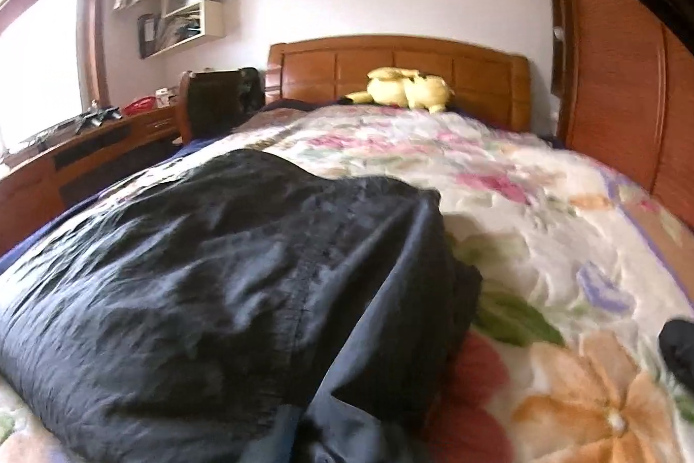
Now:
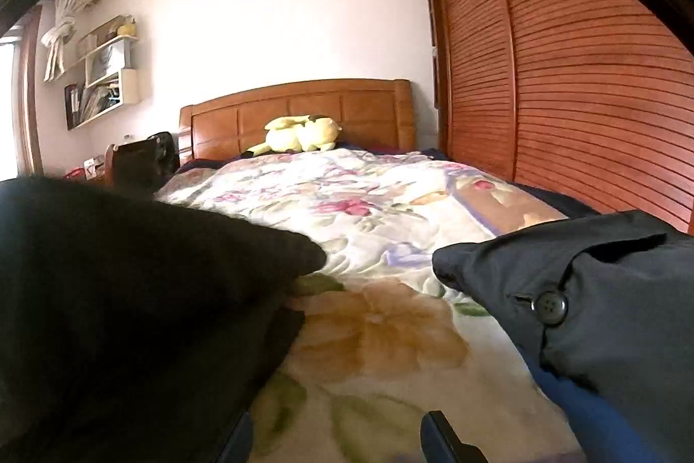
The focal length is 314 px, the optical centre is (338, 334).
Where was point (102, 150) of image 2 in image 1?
[177, 78]
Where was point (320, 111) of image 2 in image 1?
[429, 70]
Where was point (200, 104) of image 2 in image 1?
[292, 44]
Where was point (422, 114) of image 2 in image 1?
[537, 97]
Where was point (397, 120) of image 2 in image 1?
[512, 97]
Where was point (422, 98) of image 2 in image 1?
[539, 80]
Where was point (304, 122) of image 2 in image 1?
[413, 77]
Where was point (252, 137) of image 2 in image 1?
[350, 85]
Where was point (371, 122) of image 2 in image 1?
[483, 92]
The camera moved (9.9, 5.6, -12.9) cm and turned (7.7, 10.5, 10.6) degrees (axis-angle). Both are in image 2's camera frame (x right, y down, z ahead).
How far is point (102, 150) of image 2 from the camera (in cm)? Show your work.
Match in image 1: (177, 78)
Lens distortion: too large to triangulate
Depth by eye ~ 142.1 cm
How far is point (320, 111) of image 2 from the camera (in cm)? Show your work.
Match in image 1: (429, 70)
Lens distortion: too large to triangulate
Depth by eye ~ 143.7 cm
